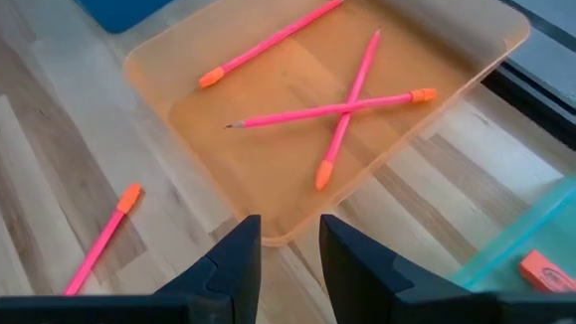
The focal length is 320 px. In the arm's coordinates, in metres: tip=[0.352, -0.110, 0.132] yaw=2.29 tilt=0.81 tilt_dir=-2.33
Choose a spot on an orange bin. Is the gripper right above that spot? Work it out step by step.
Orange bin: pixel (457, 53)
Going straight down, the gripper lands at: (296, 281)
Gap right in the image ~ 0.156 m
Gap up in the image ~ 0.198 m
Image right, in the arm's axes = (cos(yaw), sin(yaw)) = (cos(2.29), sin(2.29)) = (-0.659, 0.752)
Image up, in the arm's axes = (-sin(yaw), cos(yaw)) = (-0.752, -0.659)
Move = gap right * image right + gap up * image up = 0.156 * (-0.659, 0.752) + 0.198 * (-0.752, -0.659) = (-0.252, -0.013) m
Goal = tip + move = (0.352, -0.110) + (-0.252, -0.013) = (0.100, -0.123) m
Length of the move = sqrt((-0.252)**2 + (-0.013)**2) = 0.252 m
Lined up (within 0.02 m)? 0.252 >= 0.02, so no
